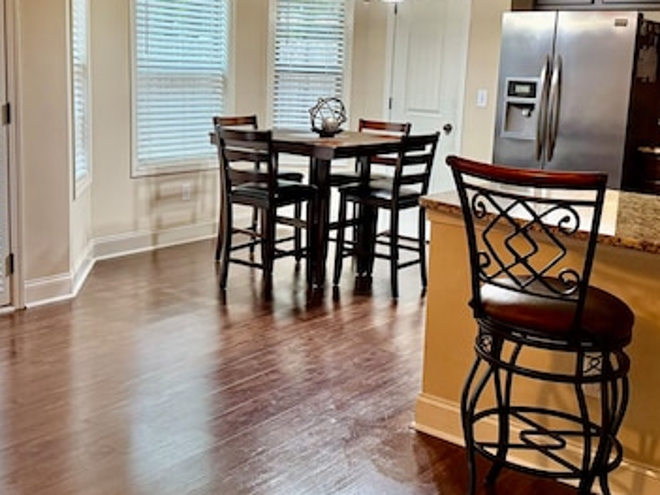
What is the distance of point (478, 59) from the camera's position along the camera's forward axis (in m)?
5.70

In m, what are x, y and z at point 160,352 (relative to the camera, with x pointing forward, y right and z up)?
(3.74, -0.79, -0.49)

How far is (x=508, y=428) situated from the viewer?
106 inches

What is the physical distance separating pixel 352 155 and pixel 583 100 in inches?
62.7

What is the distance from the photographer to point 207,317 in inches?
168

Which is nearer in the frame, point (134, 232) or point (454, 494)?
point (454, 494)

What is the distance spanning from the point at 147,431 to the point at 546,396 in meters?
1.44

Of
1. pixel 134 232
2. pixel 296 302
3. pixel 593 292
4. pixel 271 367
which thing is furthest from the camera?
pixel 134 232

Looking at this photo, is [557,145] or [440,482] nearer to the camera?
[440,482]

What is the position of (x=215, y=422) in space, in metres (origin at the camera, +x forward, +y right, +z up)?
(3.05, -0.44, -0.66)

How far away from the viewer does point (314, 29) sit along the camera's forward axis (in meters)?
6.20

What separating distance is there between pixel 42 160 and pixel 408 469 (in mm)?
2661

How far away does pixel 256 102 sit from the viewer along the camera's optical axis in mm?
6195

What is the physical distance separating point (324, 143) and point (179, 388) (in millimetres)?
1771

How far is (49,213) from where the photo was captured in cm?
435

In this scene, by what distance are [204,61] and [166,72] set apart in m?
0.34

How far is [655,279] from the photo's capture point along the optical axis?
2.43 metres

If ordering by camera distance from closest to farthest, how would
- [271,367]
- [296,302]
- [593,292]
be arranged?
[593,292], [271,367], [296,302]

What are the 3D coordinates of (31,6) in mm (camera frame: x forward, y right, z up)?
(4030, -1546, 1246)

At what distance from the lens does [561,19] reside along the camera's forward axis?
16.4ft

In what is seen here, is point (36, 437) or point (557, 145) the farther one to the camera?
point (557, 145)

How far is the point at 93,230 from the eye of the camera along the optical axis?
536 cm

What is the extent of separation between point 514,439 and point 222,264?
8.37ft
